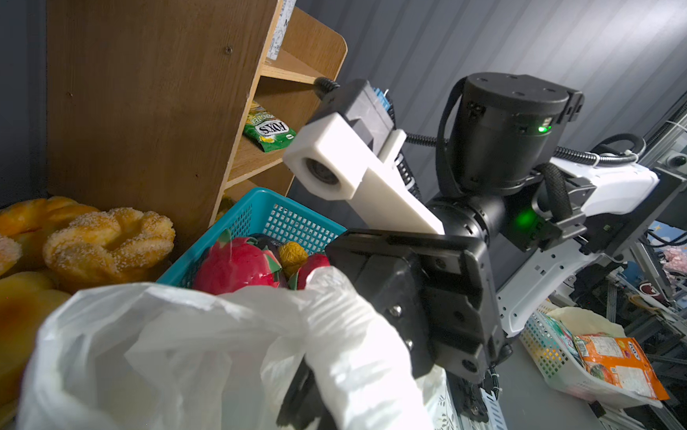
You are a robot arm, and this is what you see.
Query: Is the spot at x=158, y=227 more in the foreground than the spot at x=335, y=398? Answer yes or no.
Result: No
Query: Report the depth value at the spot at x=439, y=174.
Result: 0.192 metres
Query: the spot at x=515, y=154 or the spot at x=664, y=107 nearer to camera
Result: The spot at x=515, y=154
